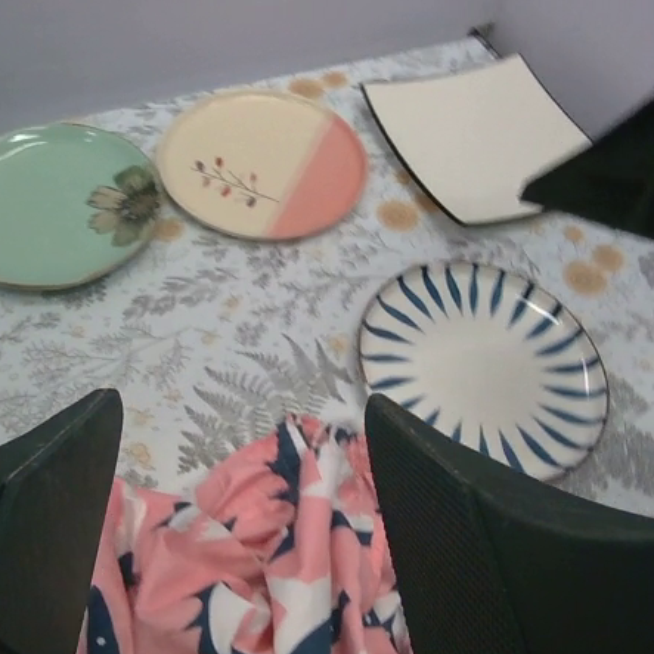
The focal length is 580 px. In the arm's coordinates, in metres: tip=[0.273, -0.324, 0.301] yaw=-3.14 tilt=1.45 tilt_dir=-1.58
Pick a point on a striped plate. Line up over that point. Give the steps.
Striped plate: pixel (467, 344)
Where the gripper would land: (205, 568)
Error right in the image ~ 0.213 m
Error up in the image ~ 0.194 m
Image right, in the arm's axes = (cos(yaw), sin(yaw)) = (cos(-3.14), sin(-3.14)) = (-1.000, -0.002)
Image up, in the arm's axes = (-sin(yaw), cos(yaw)) = (0.002, -1.000)
Move = error right * image right + error up * image up = 0.213 * (-1.000, -0.002) + 0.194 * (0.002, -1.000) = (-0.213, -0.194) m
Goal = tip + move = (0.273, -0.324) + (-0.213, -0.194) = (0.060, -0.518) m
Distance to move = sqrt((-0.213)**2 + (-0.194)**2) = 0.288 m
Lined up before moving (within 0.02 m)? 0.288 >= 0.02, so no
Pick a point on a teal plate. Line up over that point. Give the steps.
Teal plate: pixel (53, 204)
Where the gripper would land: (205, 568)
Error right in the image ~ -0.152 m
Error up in the image ~ 0.327 m
Image right, in the arm's axes = (cos(yaw), sin(yaw)) = (cos(-3.14), sin(-3.14)) = (-1.000, -0.002)
Image up, in the arm's axes = (-sin(yaw), cos(yaw)) = (0.002, -1.000)
Move = error right * image right + error up * image up = -0.152 * (-1.000, -0.002) + 0.327 * (0.002, -1.000) = (0.153, -0.327) m
Goal = tip + move = (0.273, -0.324) + (0.153, -0.327) = (0.426, -0.651) m
Distance to move = sqrt(0.153**2 + (-0.327)**2) = 0.361 m
Lined up before moving (within 0.02 m)? 0.361 >= 0.02, so no
